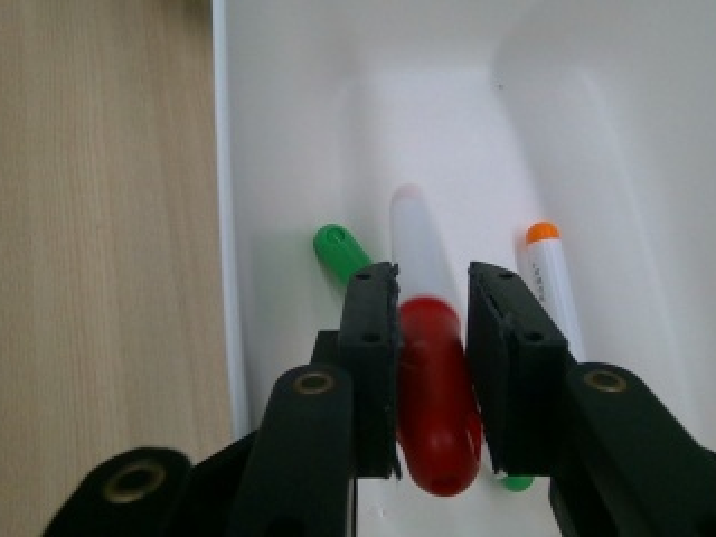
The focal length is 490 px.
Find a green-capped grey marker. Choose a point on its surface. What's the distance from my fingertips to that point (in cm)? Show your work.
Where the fingertips would meet: pixel (429, 296), depth: about 11.2 cm
Green-capped grey marker: pixel (341, 251), depth: about 20.8 cm
Ahead = object depth - fingertip depth = 20.8 - 11.2 = 9.6 cm
Right of the fingertips: about -3.0 cm
Down from the fingertips: about -1.4 cm
Distance = sqrt(ahead^2 + right^2 + down^2) = sqrt(9.6^2 + (-3.0)^2 + (-1.4)^2) = 10.2 cm
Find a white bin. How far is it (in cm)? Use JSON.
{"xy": [649, 121], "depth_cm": 23.1}
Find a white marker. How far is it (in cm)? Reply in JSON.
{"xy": [544, 247], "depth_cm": 21.5}
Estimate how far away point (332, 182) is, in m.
0.228
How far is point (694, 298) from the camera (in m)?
0.217
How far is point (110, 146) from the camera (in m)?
0.234
